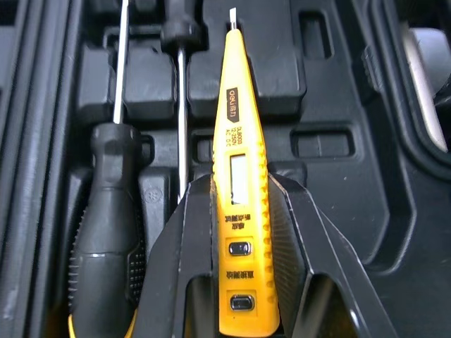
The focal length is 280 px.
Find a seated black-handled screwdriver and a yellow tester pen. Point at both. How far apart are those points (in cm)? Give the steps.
Seated black-handled screwdriver: at (107, 264), depth ≈ 8.5 cm
Yellow tester pen: at (248, 298), depth ≈ 8.1 cm
Gap in the image plane ≈ 4.4 cm
Depth gap = 8.5 - 8.1 = 0.4 cm
Straight-line distance = √(gap in the image plane² + depth gap²) = √(4.4² + 0.4²) = 4.4 cm
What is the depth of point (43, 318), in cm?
8.2
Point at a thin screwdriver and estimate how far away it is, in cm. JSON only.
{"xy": [180, 31], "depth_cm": 11.6}
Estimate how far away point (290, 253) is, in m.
0.065
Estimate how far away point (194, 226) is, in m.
0.068
